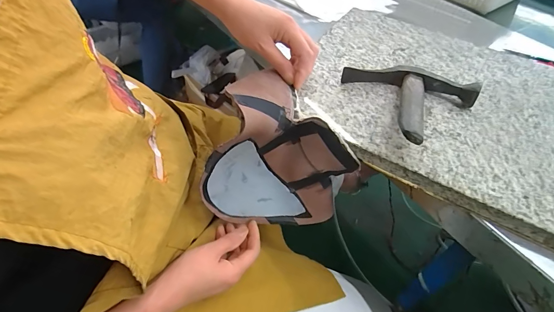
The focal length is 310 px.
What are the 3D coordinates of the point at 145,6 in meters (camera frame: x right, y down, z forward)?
(-0.541, -0.614, 1.292)

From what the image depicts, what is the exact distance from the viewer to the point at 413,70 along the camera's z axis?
386 mm

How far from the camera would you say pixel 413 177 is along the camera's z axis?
12.13 inches

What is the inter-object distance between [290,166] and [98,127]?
8.42 inches

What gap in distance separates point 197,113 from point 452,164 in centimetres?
41.6

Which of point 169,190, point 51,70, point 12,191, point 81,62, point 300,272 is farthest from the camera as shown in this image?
point 300,272

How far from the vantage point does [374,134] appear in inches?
13.20

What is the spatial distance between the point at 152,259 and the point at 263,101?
0.18 metres

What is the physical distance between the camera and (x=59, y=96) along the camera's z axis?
18.3cm

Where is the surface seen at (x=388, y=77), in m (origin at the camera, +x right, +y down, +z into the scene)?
(0.138, -0.096, 0.387)

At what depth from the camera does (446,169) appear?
0.31m

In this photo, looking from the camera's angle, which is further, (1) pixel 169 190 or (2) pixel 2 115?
(1) pixel 169 190

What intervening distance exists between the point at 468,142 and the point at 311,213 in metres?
0.19

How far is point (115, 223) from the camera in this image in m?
0.21

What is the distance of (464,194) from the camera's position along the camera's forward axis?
291mm

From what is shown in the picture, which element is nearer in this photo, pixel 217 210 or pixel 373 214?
pixel 217 210

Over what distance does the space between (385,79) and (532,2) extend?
733 mm

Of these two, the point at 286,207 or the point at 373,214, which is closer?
the point at 286,207

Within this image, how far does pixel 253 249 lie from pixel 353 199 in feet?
2.77

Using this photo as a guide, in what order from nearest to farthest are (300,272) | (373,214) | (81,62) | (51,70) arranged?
(51,70)
(81,62)
(300,272)
(373,214)

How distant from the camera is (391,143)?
1.075 ft

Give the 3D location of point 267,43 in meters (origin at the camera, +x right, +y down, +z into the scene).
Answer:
(-0.010, -0.126, 0.352)

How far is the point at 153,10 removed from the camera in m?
1.33
